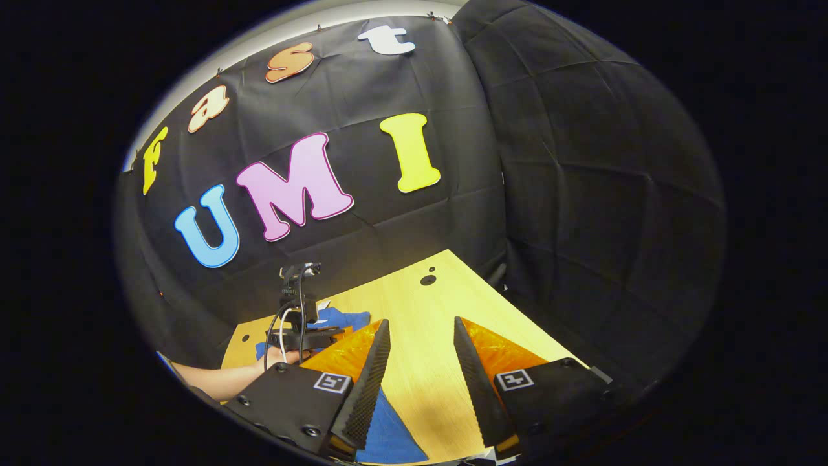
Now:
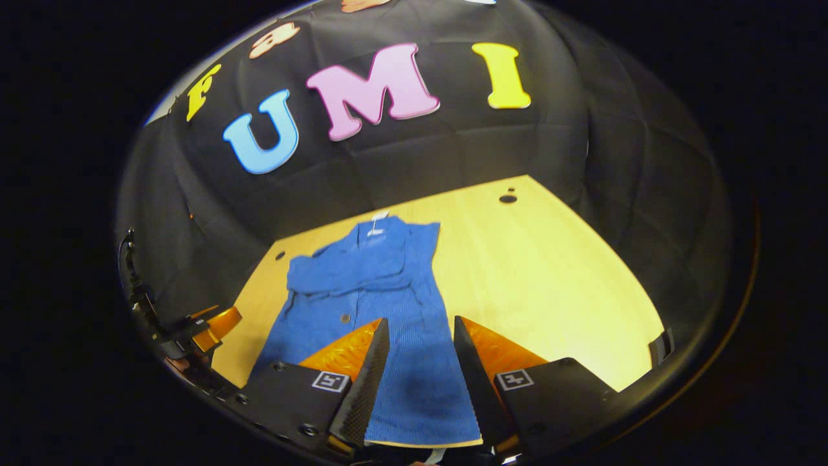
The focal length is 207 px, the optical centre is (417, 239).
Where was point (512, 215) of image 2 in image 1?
[432, 296]
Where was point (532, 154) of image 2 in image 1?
[449, 228]
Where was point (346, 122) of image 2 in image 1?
[276, 224]
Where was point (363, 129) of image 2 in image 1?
[292, 231]
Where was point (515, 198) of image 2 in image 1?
[434, 278]
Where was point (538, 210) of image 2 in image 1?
[456, 287]
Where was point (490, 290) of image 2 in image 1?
[411, 371]
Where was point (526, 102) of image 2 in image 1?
[436, 177]
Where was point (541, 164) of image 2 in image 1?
[460, 235]
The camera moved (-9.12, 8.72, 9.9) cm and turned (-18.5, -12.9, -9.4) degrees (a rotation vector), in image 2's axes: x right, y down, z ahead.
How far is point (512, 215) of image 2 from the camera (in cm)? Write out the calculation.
Same point in image 1: (432, 296)
Lens distortion: too large to triangulate
Depth by eye ≈ 50.4 cm
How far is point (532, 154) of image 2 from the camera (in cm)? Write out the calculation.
Same point in image 1: (449, 228)
Lens distortion: too large to triangulate
Depth by eye ≈ 61.1 cm
